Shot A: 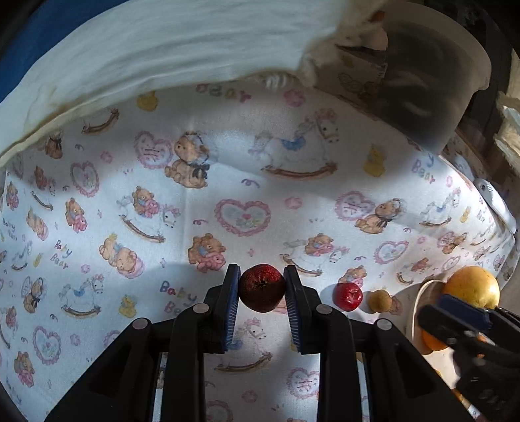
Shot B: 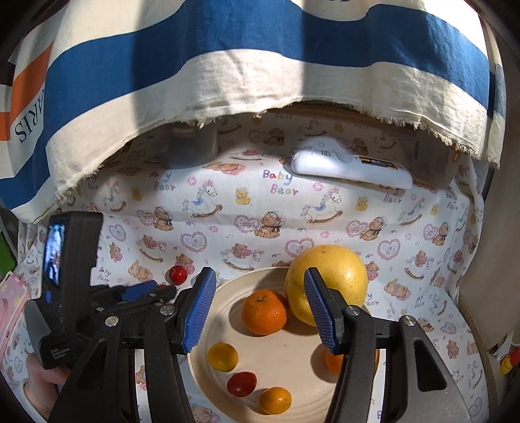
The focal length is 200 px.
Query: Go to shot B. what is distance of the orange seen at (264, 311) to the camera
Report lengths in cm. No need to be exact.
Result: 18 cm.
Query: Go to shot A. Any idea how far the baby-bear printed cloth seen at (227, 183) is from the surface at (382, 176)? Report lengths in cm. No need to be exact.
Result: 9 cm or so.
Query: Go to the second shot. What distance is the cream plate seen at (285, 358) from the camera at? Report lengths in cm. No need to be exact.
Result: It's about 17 cm away.
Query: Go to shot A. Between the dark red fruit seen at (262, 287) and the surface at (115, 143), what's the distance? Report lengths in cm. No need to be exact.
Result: 13 cm
